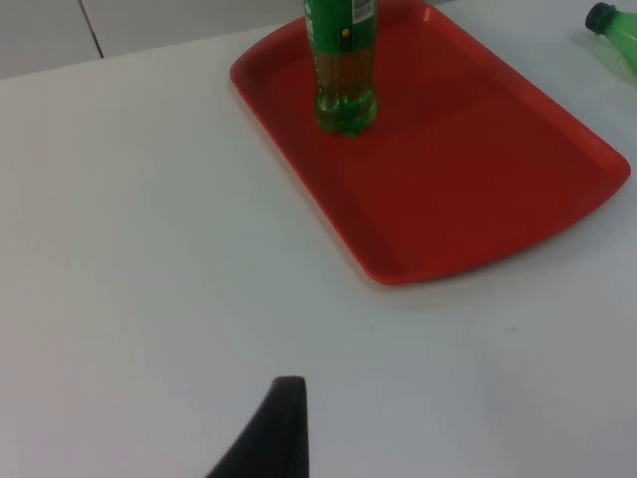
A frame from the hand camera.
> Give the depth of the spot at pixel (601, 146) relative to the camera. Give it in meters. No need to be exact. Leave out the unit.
0.55
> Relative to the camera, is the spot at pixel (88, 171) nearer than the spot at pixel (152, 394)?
nope
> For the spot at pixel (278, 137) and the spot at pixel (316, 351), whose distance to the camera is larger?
spot at pixel (278, 137)
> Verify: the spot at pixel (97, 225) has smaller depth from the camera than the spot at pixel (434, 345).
nope
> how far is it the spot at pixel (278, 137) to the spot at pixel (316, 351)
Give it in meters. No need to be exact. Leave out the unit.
0.23
